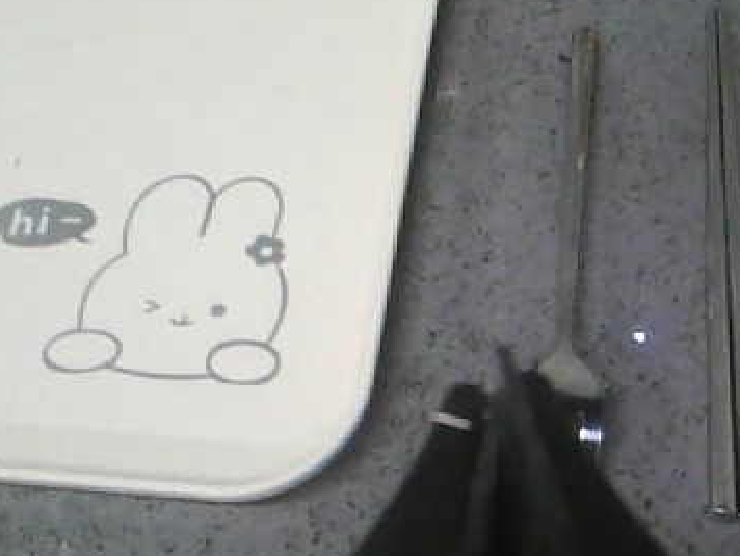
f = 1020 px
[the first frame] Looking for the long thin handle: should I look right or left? right
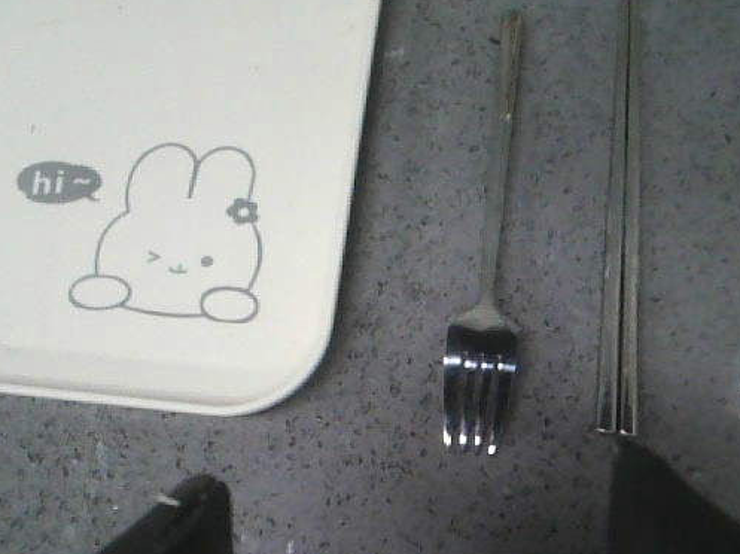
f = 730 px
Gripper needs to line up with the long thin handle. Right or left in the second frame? right
